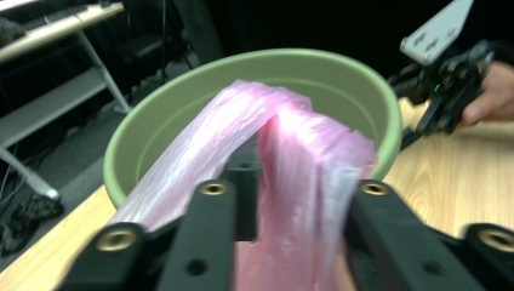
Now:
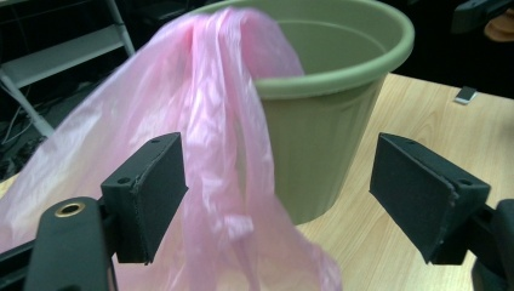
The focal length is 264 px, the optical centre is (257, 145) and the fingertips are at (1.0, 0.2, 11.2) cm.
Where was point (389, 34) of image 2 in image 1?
[376, 105]
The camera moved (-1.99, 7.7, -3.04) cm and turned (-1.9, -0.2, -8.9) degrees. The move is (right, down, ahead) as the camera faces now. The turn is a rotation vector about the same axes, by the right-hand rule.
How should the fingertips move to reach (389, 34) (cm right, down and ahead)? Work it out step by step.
Match in image 1: (376, 105)
Lens distortion: small
Without the rotation = (376, 105) rotated by (1.9, 0.2, 8.9) degrees = (383, 115)
Shift in y = 115 - 34 = 81 px
Pixels from centre = 115 - 145 = -30 px
Depth = (focal length × move down - pixels from centre × move ahead) / shift = (264 × 7.7 - (-30) × (-3.04)) / 81 = (2032.8 - 91.2) / 81 = 1941.6 / 81 = 24.0 cm
Right of the camera ≈ 12.2 cm
Down from the camera ≈ -10.2 cm
From the fingertips = (right, down, depth) - fingertips = (12.2, -10.2, 24.0) - (1.0, 0.2, 11.2) = (11.2, -10.4, 12.8) cm
If I closed now, would that point be between the fingertips? no
